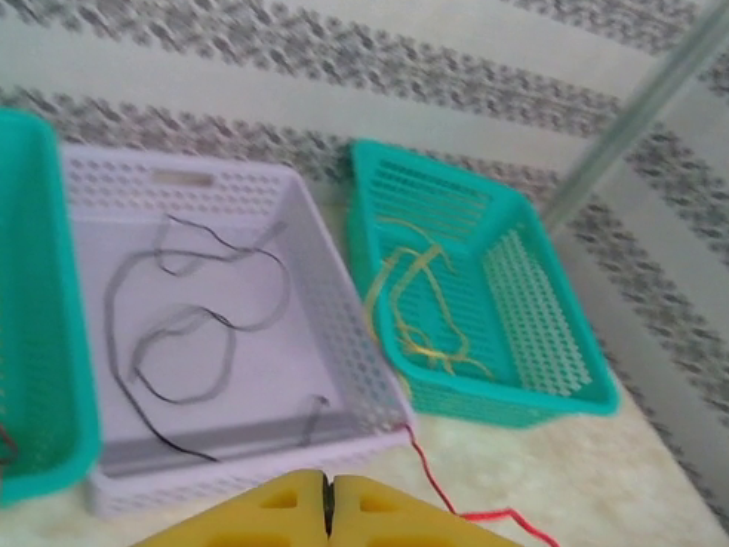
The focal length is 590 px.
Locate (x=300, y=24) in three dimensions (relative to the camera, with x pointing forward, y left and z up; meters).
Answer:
(0.577, 0.064, 0.245)

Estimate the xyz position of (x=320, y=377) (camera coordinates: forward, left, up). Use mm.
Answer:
(570, 43, -102)

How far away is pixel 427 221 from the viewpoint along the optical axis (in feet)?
2.63

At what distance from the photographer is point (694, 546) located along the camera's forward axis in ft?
2.10

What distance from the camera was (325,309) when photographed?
58.7cm

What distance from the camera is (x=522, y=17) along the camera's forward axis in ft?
2.21

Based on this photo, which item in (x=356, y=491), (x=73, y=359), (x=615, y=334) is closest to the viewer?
(x=356, y=491)

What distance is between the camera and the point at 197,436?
472 millimetres

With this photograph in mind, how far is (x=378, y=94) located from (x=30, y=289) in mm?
427

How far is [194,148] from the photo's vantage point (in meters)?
0.64

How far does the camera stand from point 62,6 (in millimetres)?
480

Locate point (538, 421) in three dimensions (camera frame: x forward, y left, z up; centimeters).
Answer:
(61.7, -18.1, -15.5)

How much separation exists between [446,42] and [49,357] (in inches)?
20.40

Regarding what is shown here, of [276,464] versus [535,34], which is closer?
[276,464]

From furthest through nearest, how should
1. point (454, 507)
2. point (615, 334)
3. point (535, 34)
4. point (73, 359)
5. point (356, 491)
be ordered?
point (615, 334)
point (535, 34)
point (454, 507)
point (73, 359)
point (356, 491)

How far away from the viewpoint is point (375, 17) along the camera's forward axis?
23.78 inches

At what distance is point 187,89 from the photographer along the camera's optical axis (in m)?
0.58

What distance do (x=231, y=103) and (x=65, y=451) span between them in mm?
401

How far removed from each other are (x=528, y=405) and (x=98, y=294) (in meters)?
0.40

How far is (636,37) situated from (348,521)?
83.7 centimetres

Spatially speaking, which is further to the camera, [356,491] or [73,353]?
[73,353]

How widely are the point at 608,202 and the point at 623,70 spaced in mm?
193

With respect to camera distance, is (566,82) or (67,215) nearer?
(67,215)
